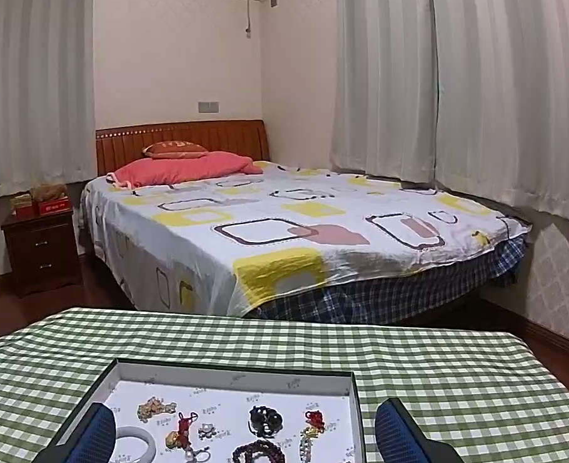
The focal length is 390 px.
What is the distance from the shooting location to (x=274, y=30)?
286.9 centimetres

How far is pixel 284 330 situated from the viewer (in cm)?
67.2

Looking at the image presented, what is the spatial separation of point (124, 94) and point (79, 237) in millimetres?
1093

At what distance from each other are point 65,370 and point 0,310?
1.849 m

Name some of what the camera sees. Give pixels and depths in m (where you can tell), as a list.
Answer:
- white bangle [132,451]
- red-knot charm [182,429]: 0.387 m

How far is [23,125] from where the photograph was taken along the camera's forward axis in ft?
6.588

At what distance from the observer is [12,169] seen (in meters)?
2.001

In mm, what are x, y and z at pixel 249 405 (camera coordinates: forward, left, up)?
(442, 41, -216)

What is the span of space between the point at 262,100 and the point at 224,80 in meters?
0.375

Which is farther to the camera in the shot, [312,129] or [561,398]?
[312,129]

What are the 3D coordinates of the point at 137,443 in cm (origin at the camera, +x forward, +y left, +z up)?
(36.1, 16.6, -23.6)

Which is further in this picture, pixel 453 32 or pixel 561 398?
pixel 453 32

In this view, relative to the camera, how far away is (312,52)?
102.10 inches

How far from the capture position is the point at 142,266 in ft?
4.080

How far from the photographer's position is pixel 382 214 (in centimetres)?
130.7

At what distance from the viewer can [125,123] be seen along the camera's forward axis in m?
2.556

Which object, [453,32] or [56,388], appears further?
[453,32]

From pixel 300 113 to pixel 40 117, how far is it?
1.835m
